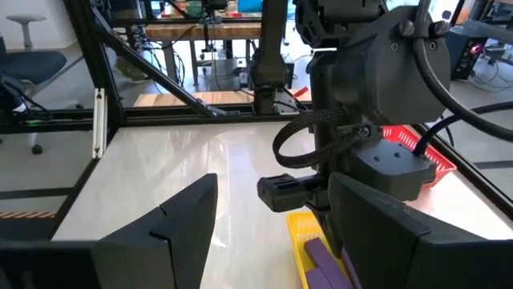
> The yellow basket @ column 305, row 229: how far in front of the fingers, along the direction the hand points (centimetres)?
Roughly 20.5 centimetres.
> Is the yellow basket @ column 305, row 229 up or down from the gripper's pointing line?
The gripper should go down.
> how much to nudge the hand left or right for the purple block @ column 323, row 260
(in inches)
3.1 inches to the right or so.
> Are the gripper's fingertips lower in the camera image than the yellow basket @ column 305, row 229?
No.
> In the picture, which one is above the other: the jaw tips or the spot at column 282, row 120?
In the picture, the spot at column 282, row 120 is above the jaw tips.
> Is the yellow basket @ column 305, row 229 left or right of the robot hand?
From what I can see, right.
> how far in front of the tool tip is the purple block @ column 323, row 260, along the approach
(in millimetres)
Roughly 166 millimetres ahead of the tips.
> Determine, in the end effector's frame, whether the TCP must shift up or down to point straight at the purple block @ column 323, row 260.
Move down.
